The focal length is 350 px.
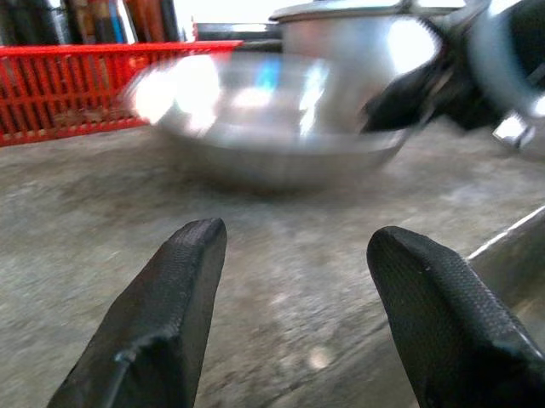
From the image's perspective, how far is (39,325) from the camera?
11.9cm

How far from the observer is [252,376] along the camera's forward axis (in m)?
0.101

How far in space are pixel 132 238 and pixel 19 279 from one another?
0.048 meters

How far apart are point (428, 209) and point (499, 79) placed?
72 millimetres

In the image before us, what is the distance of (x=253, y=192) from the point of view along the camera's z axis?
0.702 ft

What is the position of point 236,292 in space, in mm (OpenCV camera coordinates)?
(-15, 33, 133)

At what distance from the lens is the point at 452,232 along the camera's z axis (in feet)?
0.563

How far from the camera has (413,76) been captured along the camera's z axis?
0.201 m

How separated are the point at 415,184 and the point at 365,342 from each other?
0.138m

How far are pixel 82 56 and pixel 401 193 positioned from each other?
31.1 cm

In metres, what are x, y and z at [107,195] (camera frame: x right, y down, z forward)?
(-0.107, -0.007, 0.220)

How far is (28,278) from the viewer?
5.64 inches

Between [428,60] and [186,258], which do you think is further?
[428,60]

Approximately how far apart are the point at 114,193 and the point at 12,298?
3.95 inches

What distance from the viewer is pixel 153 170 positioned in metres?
0.258

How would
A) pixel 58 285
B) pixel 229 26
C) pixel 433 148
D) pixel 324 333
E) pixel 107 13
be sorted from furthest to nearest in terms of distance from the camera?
pixel 229 26 → pixel 107 13 → pixel 433 148 → pixel 58 285 → pixel 324 333

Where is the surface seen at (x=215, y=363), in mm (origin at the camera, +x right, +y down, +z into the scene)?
(-18, 48, 104)

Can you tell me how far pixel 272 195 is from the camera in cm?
21.1

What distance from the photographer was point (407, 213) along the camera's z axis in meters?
0.189

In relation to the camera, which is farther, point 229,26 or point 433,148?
point 229,26

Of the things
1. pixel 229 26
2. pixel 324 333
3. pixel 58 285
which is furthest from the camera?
pixel 229 26

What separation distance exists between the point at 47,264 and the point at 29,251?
19 millimetres

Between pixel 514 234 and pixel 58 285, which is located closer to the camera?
pixel 58 285
